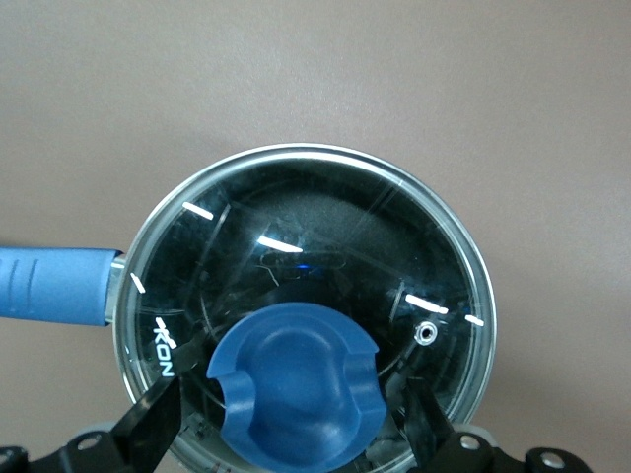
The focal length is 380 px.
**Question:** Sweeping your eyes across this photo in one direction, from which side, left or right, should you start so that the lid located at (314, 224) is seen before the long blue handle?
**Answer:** right

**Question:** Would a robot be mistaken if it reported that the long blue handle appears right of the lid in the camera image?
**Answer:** yes

